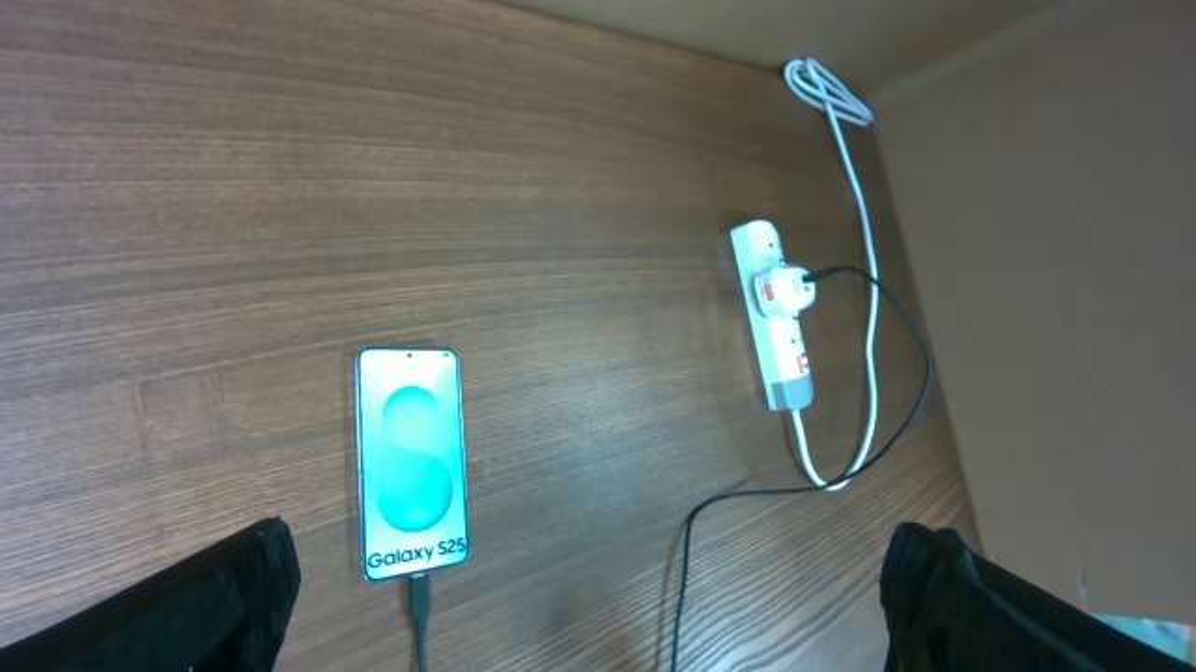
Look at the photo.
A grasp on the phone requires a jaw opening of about sixty-seven millimetres.
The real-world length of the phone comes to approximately one hundred forty-four millimetres.
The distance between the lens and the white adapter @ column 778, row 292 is six hundred five millimetres.
